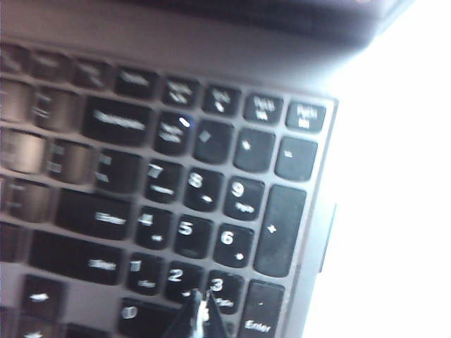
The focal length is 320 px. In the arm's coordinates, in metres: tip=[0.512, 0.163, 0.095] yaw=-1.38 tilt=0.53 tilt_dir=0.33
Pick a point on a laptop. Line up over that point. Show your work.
Laptop: pixel (168, 124)
Going straight down, the gripper lands at: (212, 263)
Gap right in the picture ≈ -0.017 m
Gap up in the picture ≈ 0.052 m
Picture right, in the arm's axes = (cos(yaw), sin(yaw)) = (cos(-1.38), sin(-1.38)) = (0.190, -0.982)
Picture up, in the arm's axes = (-sin(yaw), cos(yaw)) = (0.982, 0.190)
Move = gap right × picture right + gap up × picture up = -0.017 × (0.190, -0.982) + 0.052 × (0.982, 0.190) = (0.048, 0.027) m
New position = tip + move = (0.512, 0.163) + (0.048, 0.027) = (0.560, 0.190) m
Length of the move = √(0.048² + 0.027²) = 0.055 m
Lined up to begin with (within 0.02 m)? 0.055 ≥ 0.02, so no
